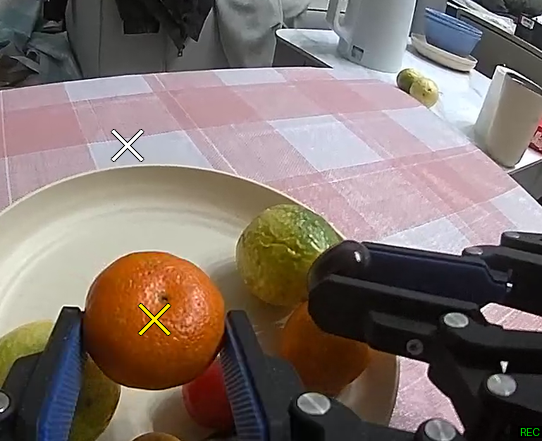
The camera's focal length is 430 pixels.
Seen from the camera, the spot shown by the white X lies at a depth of 29.3 cm.
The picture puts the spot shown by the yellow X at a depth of 10.2 cm.
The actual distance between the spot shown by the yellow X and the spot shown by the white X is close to 21.9 cm.
